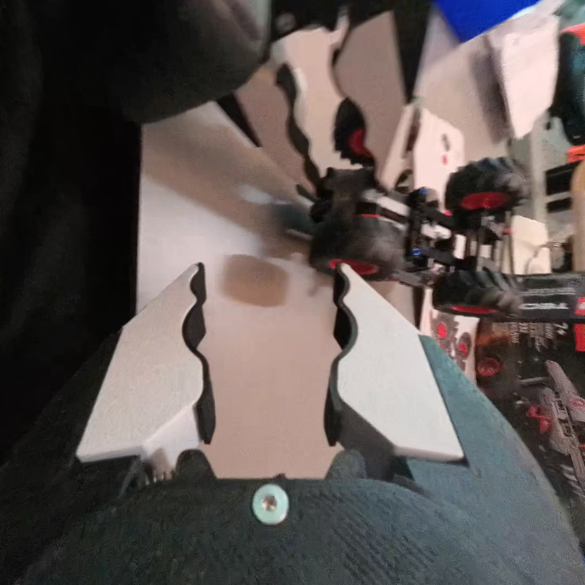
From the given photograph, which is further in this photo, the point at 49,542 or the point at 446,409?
the point at 446,409

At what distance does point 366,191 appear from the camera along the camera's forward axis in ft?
0.64

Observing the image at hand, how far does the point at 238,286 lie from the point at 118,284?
82 mm

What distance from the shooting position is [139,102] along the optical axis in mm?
60

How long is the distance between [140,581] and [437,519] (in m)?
0.04

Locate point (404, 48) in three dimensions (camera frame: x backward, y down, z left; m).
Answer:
(-0.123, -0.096, -0.043)

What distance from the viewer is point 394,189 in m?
0.24

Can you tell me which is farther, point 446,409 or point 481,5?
point 481,5

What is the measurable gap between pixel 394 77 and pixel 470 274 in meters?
0.14

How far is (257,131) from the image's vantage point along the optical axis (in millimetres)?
167

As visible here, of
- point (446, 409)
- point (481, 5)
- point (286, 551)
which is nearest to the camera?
point (286, 551)

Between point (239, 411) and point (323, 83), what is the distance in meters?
0.30

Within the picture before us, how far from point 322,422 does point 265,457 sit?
0.06m

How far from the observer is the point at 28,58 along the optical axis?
0.534ft

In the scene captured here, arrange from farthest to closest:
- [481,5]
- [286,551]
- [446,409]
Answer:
[481,5]
[446,409]
[286,551]

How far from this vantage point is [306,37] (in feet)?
0.93

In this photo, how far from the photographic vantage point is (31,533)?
0.05 m

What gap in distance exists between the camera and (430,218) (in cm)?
24.2

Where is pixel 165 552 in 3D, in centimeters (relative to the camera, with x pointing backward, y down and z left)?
(-4.3, 3.8, 1.9)

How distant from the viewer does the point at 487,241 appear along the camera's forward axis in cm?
25.8

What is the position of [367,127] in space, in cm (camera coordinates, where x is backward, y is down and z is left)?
(-15.4, -8.2, -3.6)

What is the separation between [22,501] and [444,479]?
7.6 centimetres
